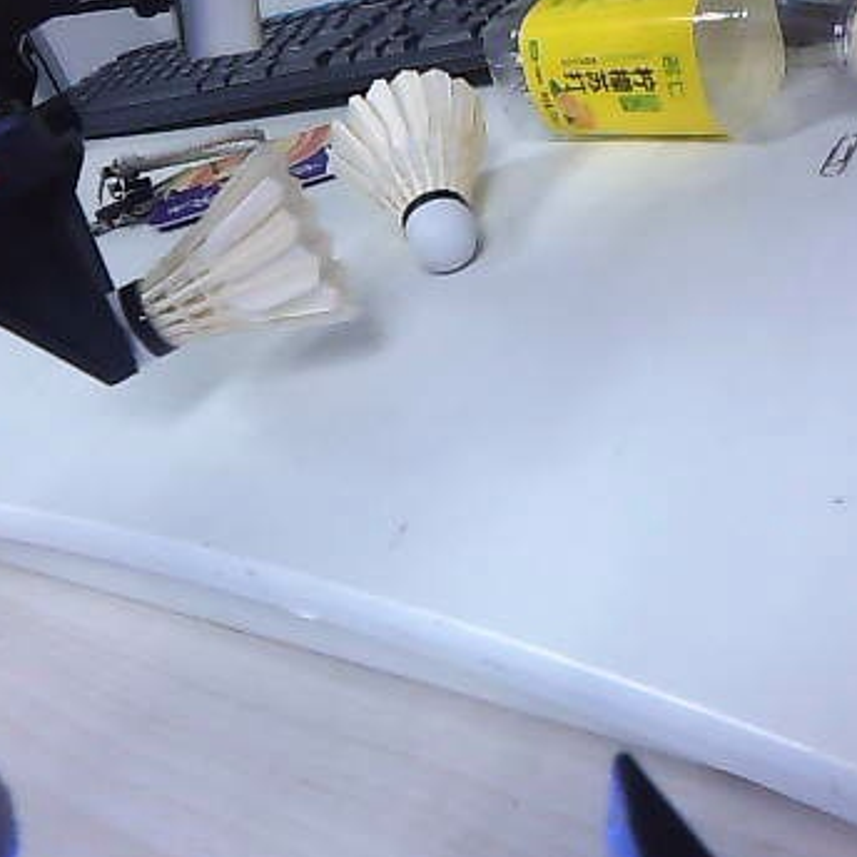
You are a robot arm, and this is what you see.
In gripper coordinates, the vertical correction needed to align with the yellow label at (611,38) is 4.7 cm down.
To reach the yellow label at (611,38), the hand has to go right.
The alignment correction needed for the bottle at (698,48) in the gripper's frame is 10.0 cm to the right and 4.3 cm down.
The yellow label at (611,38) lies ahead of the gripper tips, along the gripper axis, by 36.0 cm.
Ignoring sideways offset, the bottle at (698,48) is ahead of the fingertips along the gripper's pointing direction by 33.7 cm.
